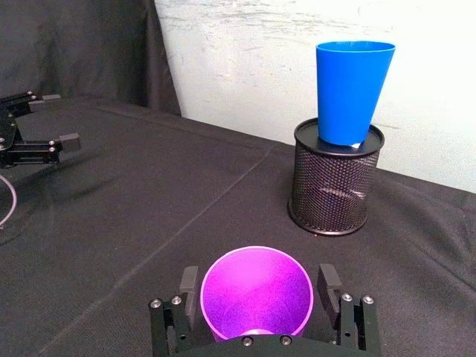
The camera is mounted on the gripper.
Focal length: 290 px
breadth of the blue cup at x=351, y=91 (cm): 5.1
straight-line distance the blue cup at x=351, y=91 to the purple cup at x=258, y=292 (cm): 17.0
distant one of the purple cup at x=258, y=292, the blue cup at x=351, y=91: blue cup
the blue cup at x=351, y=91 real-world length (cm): 9.5
